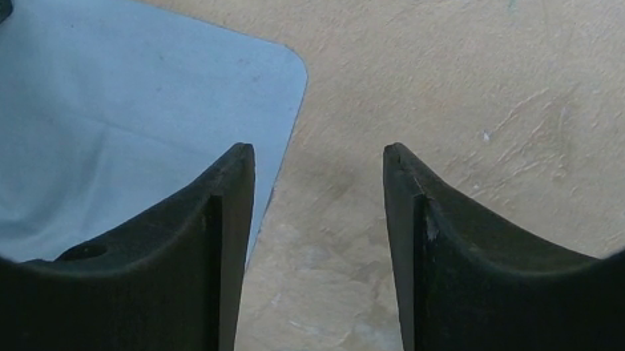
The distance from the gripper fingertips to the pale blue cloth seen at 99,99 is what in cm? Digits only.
10.2
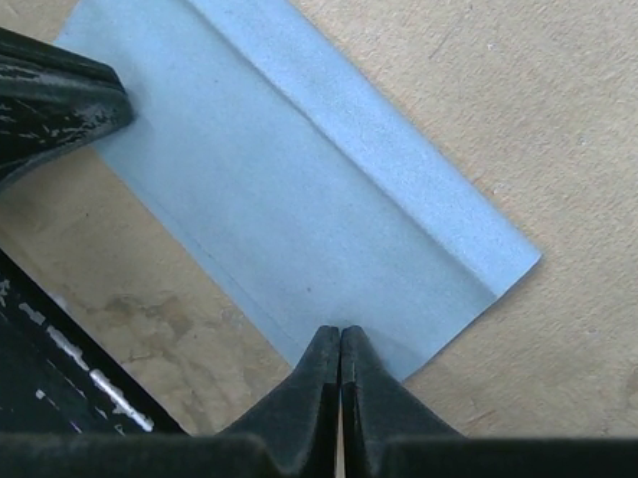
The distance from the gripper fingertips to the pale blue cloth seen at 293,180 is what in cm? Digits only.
4.3
